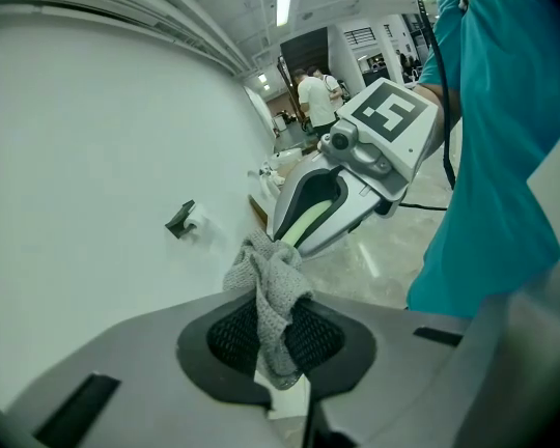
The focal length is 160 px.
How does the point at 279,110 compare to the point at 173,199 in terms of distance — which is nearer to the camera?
the point at 173,199

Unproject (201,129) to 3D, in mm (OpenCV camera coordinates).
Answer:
(-675, -822, 1117)

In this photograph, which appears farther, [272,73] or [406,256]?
[272,73]

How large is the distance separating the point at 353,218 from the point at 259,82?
16.827ft

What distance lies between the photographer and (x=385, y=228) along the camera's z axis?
1353 mm

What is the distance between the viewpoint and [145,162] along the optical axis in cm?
57.0

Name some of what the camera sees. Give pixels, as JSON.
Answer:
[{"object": "grey cloth", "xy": [270, 284]}]

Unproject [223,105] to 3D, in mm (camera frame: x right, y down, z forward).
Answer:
(-755, -1619, 1705)

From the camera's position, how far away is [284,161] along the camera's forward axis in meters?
2.490

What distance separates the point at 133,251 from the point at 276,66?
5100mm

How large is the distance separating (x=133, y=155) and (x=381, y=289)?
1708 mm

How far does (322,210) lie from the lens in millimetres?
160

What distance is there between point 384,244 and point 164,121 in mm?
1926

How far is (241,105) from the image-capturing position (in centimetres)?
242.6

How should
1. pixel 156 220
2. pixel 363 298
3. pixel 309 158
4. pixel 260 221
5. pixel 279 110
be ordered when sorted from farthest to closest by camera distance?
pixel 279 110 > pixel 260 221 > pixel 363 298 > pixel 156 220 > pixel 309 158

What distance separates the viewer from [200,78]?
130.8 cm

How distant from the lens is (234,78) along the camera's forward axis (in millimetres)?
2635

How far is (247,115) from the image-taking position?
2.518 metres
